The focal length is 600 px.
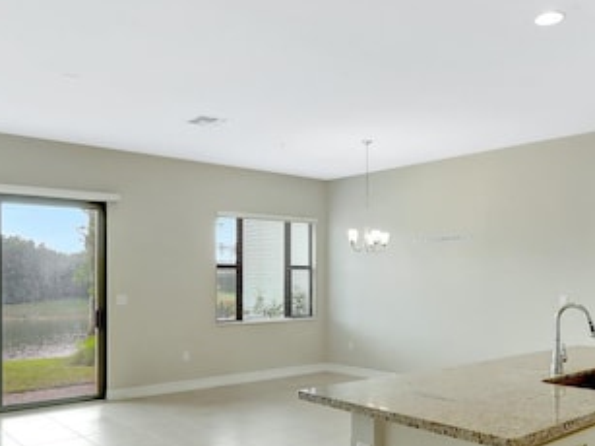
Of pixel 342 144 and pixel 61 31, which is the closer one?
pixel 61 31

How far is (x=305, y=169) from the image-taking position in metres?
8.11

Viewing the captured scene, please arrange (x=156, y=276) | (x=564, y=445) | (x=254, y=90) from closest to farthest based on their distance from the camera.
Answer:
(x=564, y=445) < (x=254, y=90) < (x=156, y=276)

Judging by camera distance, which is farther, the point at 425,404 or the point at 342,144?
the point at 342,144

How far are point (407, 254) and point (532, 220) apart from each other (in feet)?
5.81

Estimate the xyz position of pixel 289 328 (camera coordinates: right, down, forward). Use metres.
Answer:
(-0.10, 1.51, 8.41)

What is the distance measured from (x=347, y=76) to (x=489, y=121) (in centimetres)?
182

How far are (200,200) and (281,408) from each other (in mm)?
2837

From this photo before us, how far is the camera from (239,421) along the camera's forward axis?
564 centimetres

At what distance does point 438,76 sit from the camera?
173 inches

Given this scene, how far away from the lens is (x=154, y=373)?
7041mm

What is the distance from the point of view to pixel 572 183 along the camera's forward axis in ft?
19.9

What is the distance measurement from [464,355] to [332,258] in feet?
8.60

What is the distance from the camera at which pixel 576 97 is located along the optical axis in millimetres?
4854

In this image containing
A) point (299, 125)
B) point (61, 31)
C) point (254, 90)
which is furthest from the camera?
point (299, 125)

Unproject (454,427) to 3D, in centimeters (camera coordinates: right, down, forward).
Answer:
(52, 67, 189)

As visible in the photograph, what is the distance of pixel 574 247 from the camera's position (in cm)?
598

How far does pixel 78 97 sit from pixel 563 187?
4623mm

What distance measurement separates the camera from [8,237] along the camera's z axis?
6.23 m

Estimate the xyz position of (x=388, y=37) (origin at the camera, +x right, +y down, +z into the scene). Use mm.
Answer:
(552, -1083, 3744)

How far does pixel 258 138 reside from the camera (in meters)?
6.36

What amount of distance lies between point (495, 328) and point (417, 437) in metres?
4.79

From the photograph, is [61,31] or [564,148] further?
[564,148]
